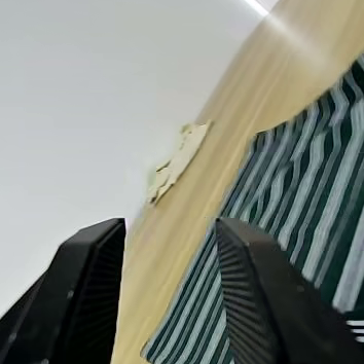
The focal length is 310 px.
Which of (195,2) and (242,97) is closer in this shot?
(242,97)

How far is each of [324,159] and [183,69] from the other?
0.625 m

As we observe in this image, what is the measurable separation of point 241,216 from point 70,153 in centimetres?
45.8

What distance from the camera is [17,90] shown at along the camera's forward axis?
629mm

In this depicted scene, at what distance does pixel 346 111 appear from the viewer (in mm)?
273

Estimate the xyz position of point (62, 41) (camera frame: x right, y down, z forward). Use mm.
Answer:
(-269, -315, 690)

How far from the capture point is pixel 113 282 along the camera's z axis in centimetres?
7.9

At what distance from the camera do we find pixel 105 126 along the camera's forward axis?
2.319 ft

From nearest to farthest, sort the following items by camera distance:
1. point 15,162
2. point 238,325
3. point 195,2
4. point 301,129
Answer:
point 238,325
point 301,129
point 15,162
point 195,2

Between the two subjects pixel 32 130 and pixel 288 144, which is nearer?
pixel 288 144

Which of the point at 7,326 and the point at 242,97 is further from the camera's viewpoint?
the point at 242,97

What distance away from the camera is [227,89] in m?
0.742

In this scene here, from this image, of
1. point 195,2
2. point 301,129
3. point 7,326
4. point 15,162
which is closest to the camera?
point 7,326

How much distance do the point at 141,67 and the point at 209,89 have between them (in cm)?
18.6

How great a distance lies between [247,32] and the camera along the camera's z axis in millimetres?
907

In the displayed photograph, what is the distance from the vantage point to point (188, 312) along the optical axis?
0.323m

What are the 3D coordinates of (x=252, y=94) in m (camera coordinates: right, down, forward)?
(0.126, -0.158, 0.575)

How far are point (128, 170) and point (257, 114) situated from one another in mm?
337

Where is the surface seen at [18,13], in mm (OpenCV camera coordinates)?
(-350, -363, 655)

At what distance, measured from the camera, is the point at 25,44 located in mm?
650

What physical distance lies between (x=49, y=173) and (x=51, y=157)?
0.110 feet

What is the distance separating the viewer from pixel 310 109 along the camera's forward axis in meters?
0.338

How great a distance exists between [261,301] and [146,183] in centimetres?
67.1
